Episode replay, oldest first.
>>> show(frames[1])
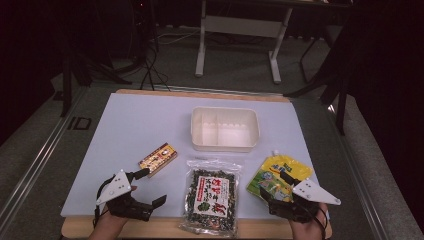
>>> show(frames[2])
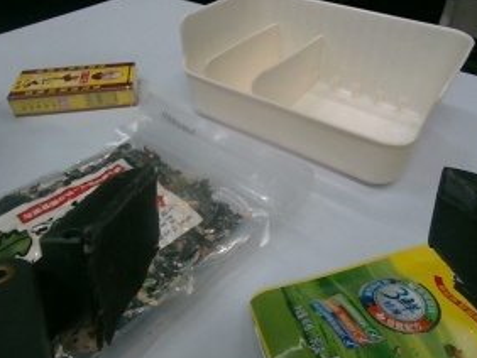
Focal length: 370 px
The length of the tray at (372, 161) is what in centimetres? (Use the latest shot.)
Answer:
25.0 cm
